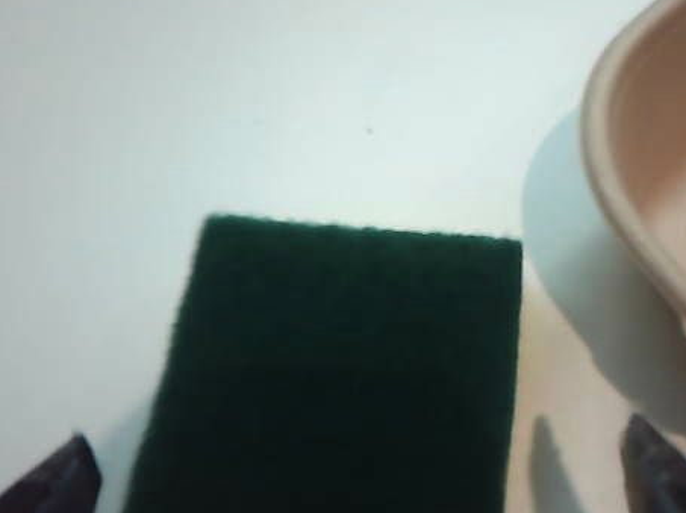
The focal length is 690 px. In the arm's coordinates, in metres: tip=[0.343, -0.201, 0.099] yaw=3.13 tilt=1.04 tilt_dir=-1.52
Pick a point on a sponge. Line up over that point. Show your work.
Sponge: pixel (335, 403)
Going straight down, the gripper lands at: (388, 485)
Offset right in the picture ≈ -0.010 m
Offset up in the picture ≈ 0.014 m
Picture right, in the arm's axes = (cos(yaw), sin(yaw)) = (cos(3.13), sin(3.13)) = (-1.000, 0.012)
Picture up, in the arm's axes = (-sin(yaw), cos(yaw)) = (-0.012, -1.000)
Move = offset right × picture right + offset up × picture up = -0.010 × (-1.000, 0.012) + 0.014 × (-0.012, -1.000) = (0.010, -0.014) m
New position = tip + move = (0.343, -0.201) + (0.010, -0.014) = (0.353, -0.215) m
Length of the move = √(0.010² + (-0.014)²) = 0.017 m
Lined up already (within 0.02 m)? 0.017 < 0.02, so yes
